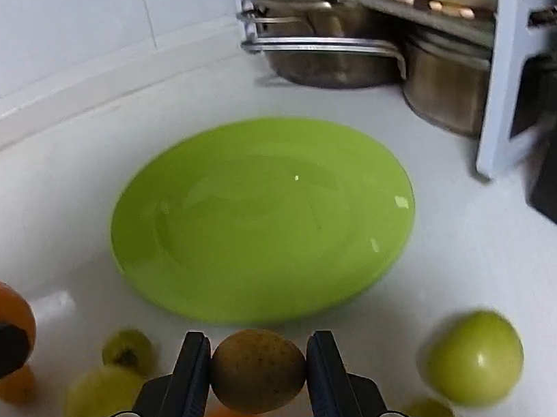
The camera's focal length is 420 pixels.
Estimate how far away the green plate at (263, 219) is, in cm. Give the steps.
Real size ~ 21.6 cm
Edge pixels: (108, 233), (415, 208)
Size in the image = sqrt((415 - 108)**2 + (233 - 208)**2) = 308 px
Depth = focal length * real size / size in the image = 420 * 21.6 / 308 = 29.5 cm
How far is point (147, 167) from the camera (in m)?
0.348
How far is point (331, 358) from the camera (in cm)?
10.2
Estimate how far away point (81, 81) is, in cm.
48.6
